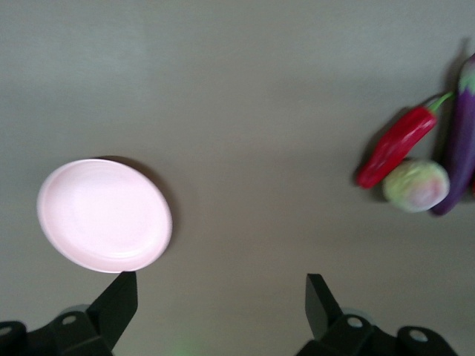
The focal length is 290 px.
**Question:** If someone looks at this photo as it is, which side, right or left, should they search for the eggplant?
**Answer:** right

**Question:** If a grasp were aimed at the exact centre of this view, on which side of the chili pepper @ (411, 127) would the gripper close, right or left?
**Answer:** left

